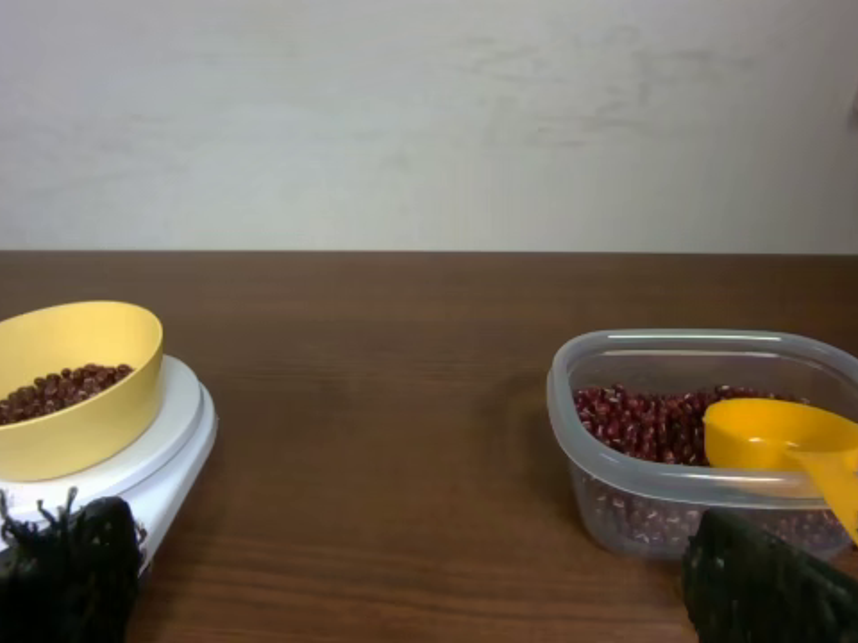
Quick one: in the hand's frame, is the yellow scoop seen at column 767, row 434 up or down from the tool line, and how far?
Down by 0.097 m.
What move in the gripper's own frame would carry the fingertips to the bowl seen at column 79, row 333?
Left by 0.211 m, down by 0.083 m and forward by 0.247 m.
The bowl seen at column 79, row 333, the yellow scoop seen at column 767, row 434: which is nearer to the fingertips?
The yellow scoop.
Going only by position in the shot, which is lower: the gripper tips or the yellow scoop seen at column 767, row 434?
The gripper tips.
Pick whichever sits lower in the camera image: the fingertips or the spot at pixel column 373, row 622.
The spot at pixel column 373, row 622.
